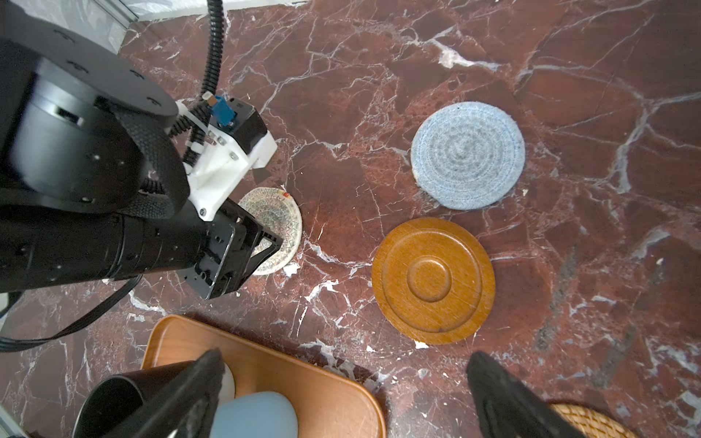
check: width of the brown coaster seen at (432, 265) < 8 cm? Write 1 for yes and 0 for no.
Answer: 0
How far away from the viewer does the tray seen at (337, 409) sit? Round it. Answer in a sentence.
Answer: The tray seen at (337, 409) has a depth from the camera of 24 cm.
